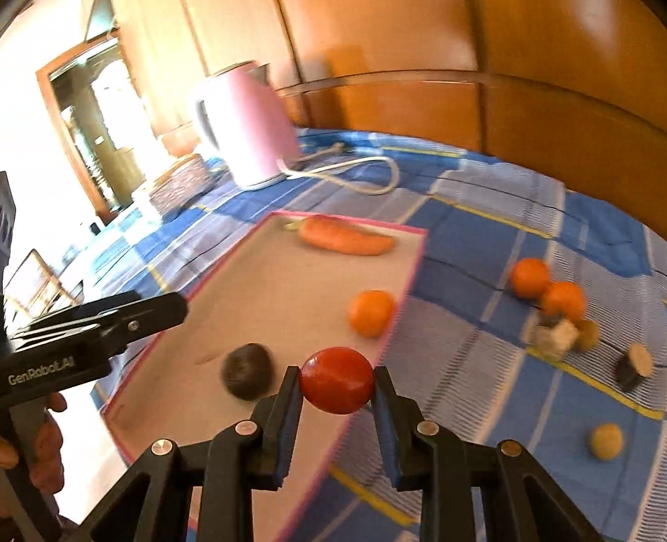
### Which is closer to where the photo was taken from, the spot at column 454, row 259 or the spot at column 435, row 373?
spot at column 435, row 373

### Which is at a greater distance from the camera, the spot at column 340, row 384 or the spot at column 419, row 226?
spot at column 419, row 226

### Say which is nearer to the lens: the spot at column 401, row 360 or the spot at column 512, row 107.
spot at column 401, row 360

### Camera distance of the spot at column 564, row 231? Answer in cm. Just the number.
25.0

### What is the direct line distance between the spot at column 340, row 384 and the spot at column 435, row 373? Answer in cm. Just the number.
11.3

